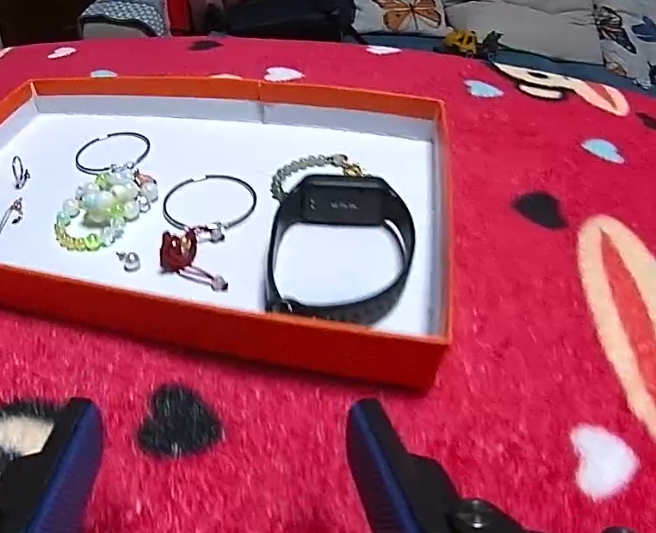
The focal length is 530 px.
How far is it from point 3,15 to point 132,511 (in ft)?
8.770

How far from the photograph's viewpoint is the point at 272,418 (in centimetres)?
18.6

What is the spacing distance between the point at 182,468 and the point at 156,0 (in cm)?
135.2

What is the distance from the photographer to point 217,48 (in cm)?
45.7

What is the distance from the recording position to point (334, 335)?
179 millimetres

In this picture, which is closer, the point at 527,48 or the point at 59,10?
the point at 527,48

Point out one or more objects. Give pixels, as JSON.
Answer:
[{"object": "black watch band", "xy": [340, 249]}, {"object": "pastel bead bracelet", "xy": [99, 210]}]

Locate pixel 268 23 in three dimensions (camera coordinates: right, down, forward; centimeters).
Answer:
(-14.2, -66.0, 132.4)

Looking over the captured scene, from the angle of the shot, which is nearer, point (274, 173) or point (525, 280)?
point (525, 280)

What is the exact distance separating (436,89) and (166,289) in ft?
0.904

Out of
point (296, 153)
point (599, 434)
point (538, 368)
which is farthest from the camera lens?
point (296, 153)

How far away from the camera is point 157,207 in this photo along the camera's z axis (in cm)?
26.9

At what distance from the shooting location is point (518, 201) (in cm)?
29.2

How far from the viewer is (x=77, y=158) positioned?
0.991 feet

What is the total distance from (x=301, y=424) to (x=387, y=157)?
0.181 m

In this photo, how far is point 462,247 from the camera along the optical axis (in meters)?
0.262

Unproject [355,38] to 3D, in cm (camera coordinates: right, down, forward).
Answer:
(9.3, -62.2, 135.7)

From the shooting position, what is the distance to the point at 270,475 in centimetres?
16.9
